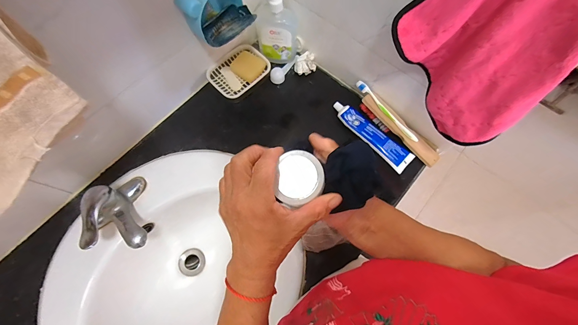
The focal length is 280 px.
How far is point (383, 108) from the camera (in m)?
0.60
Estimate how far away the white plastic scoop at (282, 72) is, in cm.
67.4
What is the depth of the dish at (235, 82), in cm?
66.3
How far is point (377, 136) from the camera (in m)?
0.60
